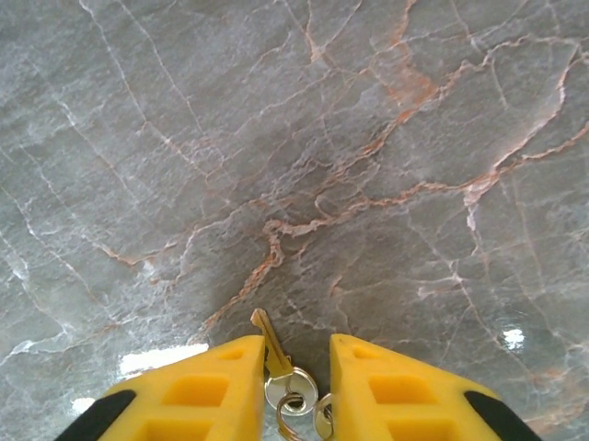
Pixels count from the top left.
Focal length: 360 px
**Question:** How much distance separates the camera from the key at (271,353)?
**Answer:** 3.6 inches

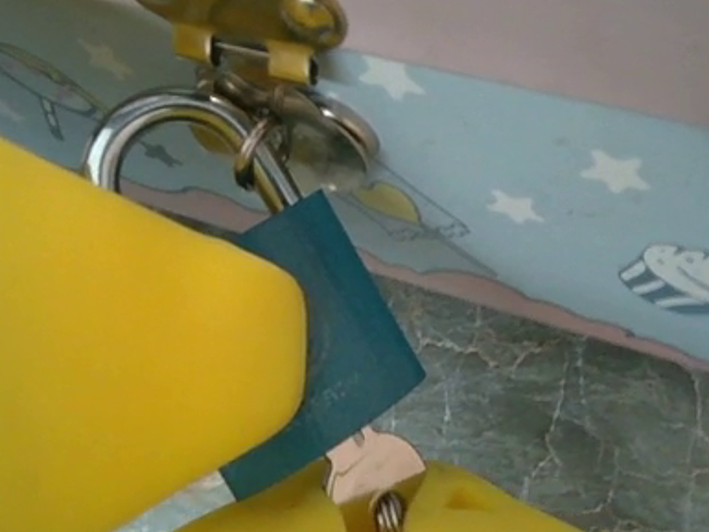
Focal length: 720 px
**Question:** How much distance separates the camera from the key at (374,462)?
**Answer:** 3.6 inches

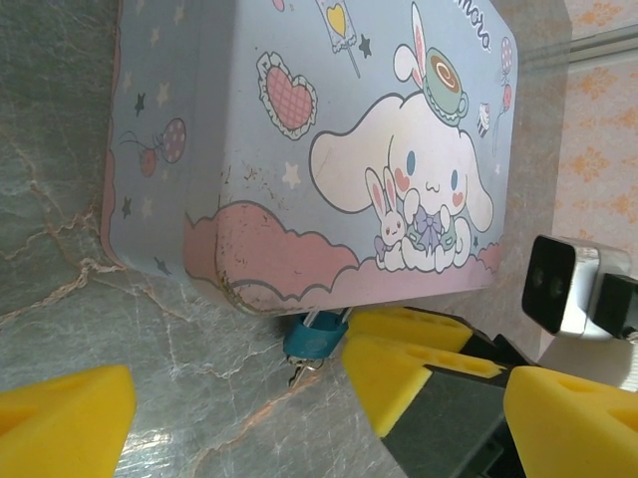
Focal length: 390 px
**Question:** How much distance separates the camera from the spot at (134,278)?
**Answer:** 5.5 inches

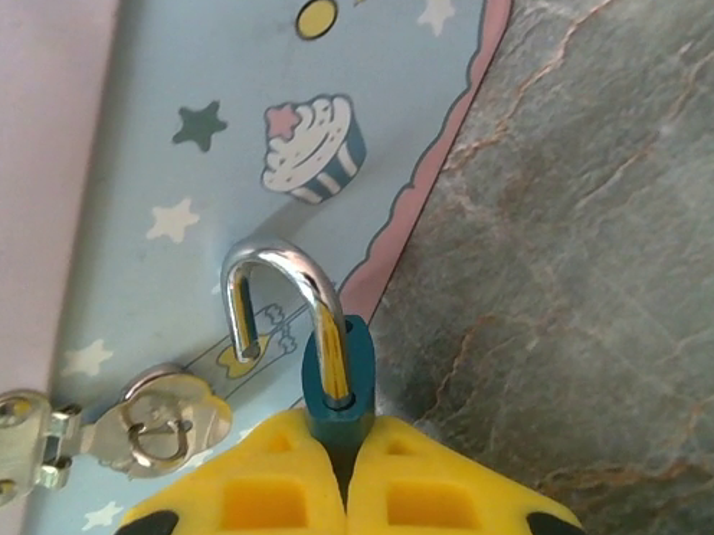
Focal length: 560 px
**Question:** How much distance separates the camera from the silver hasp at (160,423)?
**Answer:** 3.6 inches

